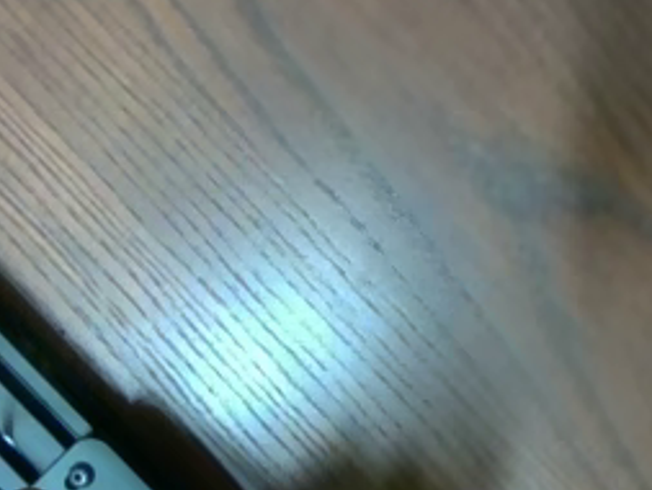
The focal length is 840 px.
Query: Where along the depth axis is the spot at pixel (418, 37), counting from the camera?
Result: 30.8 centimeters
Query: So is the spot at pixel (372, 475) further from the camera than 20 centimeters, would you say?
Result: Yes
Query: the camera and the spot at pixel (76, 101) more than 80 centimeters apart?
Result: No
